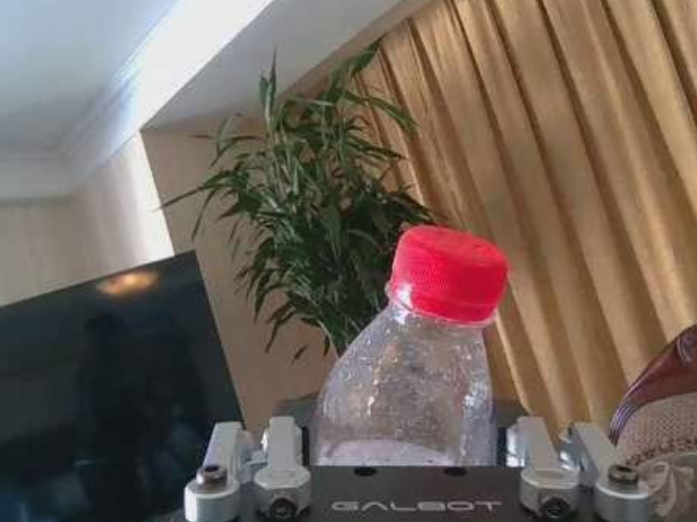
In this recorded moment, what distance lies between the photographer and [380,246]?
208.7 centimetres

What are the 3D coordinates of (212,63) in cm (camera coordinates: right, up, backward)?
(-51.4, 75.2, -235.8)

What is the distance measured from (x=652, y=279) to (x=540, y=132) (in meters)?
0.68

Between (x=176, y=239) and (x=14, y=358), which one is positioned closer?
(x=14, y=358)

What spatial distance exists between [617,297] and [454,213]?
29.17 inches

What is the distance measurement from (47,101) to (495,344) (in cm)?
218.2

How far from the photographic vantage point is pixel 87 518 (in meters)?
2.19

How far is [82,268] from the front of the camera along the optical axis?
3312 mm

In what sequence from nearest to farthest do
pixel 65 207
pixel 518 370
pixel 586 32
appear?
pixel 586 32 < pixel 518 370 < pixel 65 207

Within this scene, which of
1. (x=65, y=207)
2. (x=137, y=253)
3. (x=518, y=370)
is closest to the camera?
(x=518, y=370)

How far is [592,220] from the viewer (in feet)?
7.28

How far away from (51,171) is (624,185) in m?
2.77

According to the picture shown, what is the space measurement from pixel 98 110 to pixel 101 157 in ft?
0.73

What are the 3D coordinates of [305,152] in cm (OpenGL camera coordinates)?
(-15.7, 40.1, -229.0)

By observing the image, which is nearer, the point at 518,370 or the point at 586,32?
the point at 586,32

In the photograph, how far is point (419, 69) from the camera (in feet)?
8.64

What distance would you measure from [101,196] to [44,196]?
38.2cm

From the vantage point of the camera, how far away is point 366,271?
77.94 inches

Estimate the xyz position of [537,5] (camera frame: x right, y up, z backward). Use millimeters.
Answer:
(700, 945, -2253)

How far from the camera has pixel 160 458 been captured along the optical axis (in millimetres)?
2307

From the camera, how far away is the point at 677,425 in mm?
1468

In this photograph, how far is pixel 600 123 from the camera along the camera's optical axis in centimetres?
215.3

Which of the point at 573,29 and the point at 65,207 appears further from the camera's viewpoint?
the point at 65,207
